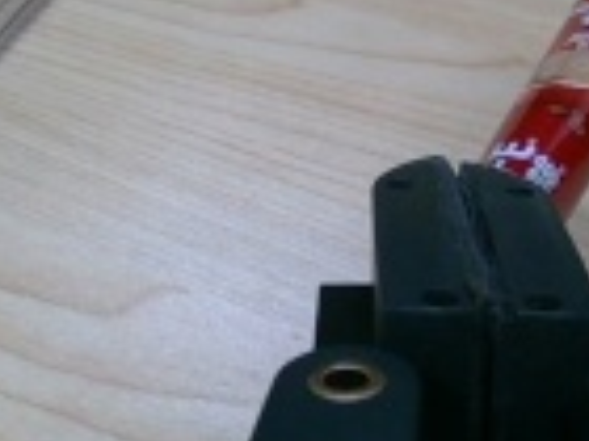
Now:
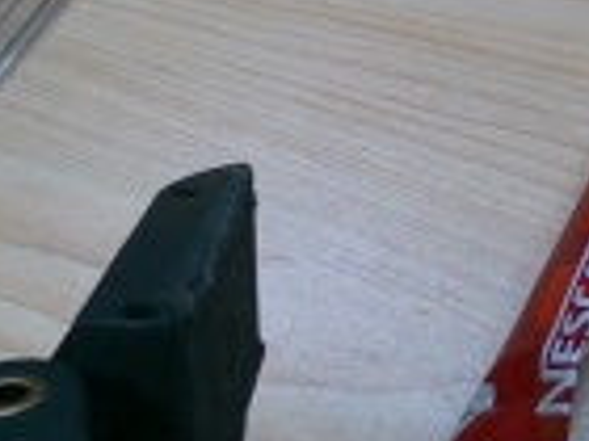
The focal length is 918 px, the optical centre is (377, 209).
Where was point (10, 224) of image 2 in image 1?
out of view
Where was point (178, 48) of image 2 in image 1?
[99, 100]
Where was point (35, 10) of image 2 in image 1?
out of view
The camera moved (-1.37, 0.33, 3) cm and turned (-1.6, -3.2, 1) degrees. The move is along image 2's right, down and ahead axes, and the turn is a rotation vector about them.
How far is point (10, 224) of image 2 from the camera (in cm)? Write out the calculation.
Same point in image 1: out of view, so can't triangulate
Depth ≈ 18.7 cm
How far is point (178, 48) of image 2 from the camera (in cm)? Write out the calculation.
Same point in image 1: (99, 100)
Lens distortion: small
Without the rotation = (99, 100) rotated by (1.6, 3.2, -1) degrees = (151, 80)
Shift in y = 80 - 48 = 32 px
Pixels from centre = 80 - 209 = -129 px
Depth = (focal length * move down - pixels from centre * move ahead) / shift = (918 * 0.33 - (-129) * 3) / 32 = (302.94 - (-387)) / 32 = 689.94 / 32 = 21.6 cm
